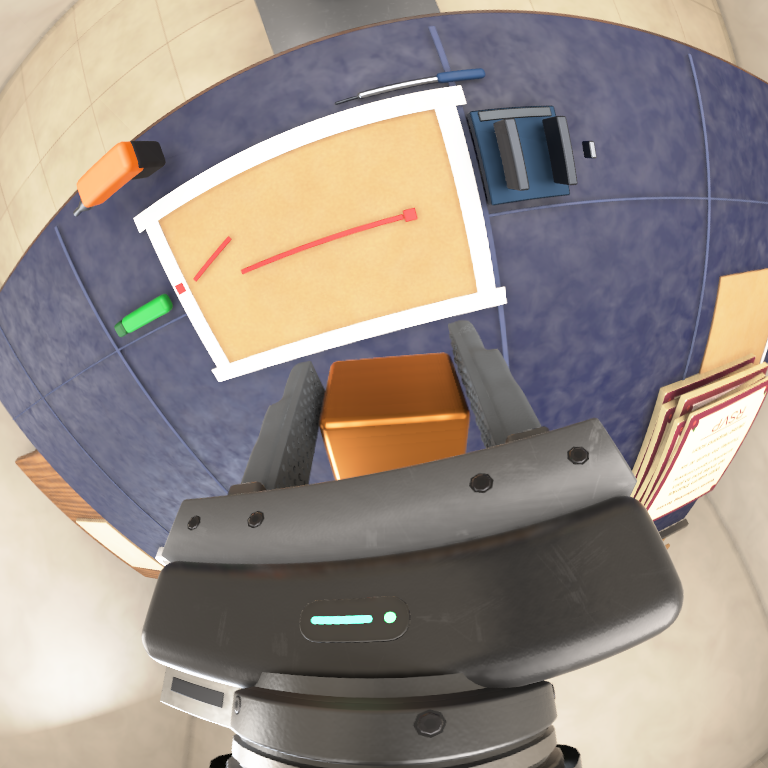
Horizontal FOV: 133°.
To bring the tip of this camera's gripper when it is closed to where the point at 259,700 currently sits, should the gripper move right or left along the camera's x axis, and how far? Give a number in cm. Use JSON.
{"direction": "left", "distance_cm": 1.8}

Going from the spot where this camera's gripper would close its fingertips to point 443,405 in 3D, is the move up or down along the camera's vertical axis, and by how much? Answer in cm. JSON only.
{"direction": "down", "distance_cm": 2.0}

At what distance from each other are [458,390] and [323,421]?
0.056m

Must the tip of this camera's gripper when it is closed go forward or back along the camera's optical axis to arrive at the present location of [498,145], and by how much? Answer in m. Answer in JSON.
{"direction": "forward", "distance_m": 0.179}

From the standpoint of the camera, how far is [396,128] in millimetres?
352

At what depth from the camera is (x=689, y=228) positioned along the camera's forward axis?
40.1 cm

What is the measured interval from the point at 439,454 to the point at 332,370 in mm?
62

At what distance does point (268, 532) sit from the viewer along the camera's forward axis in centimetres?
6.4

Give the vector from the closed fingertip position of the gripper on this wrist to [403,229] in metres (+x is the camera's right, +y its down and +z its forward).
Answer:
(0.028, -0.210, 0.285)

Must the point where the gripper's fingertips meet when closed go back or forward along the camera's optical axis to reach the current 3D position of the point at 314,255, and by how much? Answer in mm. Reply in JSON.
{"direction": "forward", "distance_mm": 304}

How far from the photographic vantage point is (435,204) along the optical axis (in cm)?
41.7

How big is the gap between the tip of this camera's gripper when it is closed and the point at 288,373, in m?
0.469

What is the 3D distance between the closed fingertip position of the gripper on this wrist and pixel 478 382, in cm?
5.9

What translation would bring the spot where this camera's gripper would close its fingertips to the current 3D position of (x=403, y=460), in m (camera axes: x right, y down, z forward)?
(0.009, 0.044, -0.018)

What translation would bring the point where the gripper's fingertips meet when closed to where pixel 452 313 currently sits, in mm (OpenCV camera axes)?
(110, -102, 361)

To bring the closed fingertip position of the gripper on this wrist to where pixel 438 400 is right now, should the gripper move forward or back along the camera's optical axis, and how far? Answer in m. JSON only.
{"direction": "back", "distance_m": 0.025}

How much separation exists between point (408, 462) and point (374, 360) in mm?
51

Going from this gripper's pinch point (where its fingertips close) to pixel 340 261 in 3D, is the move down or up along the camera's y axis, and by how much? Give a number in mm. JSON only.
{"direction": "up", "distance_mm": 170}

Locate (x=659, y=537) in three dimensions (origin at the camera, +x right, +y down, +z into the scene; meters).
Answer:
(0.047, 0.026, 0.038)

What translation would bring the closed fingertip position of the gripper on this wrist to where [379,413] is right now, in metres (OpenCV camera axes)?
(-0.001, 0.023, -0.028)
